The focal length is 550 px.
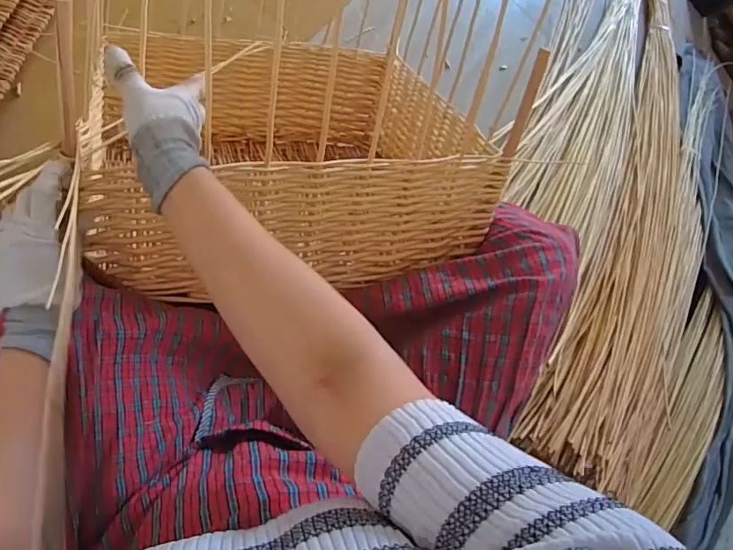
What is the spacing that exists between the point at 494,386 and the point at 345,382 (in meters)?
0.28

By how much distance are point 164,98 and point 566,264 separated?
1.591ft

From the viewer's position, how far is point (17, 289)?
39.0 centimetres

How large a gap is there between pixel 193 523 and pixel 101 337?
207 mm

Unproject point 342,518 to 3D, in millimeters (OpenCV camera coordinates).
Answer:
(-7, 145, 303)

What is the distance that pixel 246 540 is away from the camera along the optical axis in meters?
0.30

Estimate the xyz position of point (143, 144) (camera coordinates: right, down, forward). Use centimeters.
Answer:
(-18.2, -10.6, 40.9)

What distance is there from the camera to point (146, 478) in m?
0.47

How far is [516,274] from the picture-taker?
2.021 feet

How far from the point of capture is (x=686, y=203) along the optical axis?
52.93 inches

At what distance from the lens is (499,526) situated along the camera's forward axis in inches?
9.64

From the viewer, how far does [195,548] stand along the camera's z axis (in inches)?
11.60

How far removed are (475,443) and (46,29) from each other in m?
0.94

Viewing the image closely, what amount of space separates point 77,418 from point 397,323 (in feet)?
1.18

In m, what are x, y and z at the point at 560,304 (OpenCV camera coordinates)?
(0.235, 0.042, 0.625)

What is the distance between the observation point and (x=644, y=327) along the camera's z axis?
3.753 ft

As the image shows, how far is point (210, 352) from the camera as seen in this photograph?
0.60 metres
